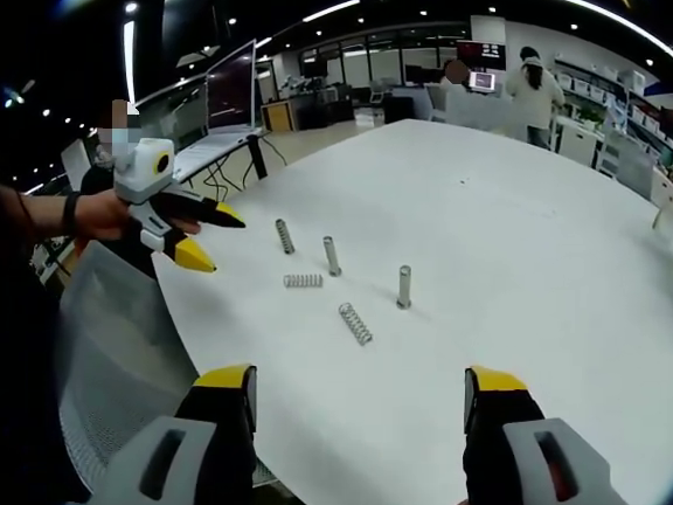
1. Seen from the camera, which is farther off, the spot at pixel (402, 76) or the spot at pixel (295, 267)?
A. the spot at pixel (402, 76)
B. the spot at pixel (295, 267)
A
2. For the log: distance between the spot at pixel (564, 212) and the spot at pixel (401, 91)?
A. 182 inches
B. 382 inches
A
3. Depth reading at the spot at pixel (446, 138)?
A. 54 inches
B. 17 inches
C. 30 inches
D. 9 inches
C
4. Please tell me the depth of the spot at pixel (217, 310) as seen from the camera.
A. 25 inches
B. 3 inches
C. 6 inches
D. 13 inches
D
